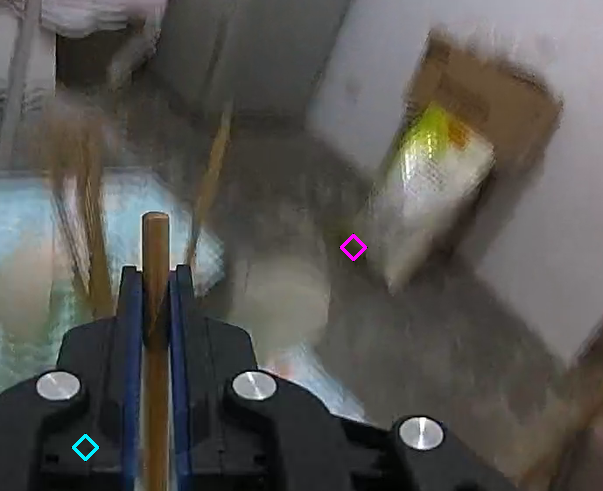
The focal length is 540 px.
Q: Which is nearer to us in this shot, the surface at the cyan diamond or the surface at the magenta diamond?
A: The surface at the cyan diamond
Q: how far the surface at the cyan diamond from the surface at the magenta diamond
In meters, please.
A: About 1.70 meters
